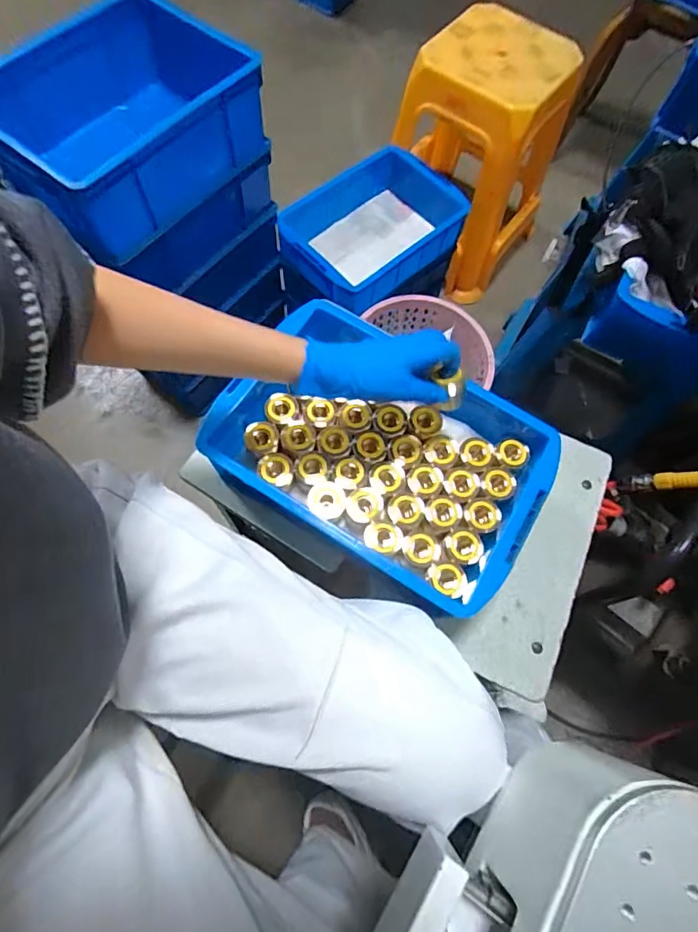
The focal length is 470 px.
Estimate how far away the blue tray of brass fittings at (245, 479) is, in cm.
54.5
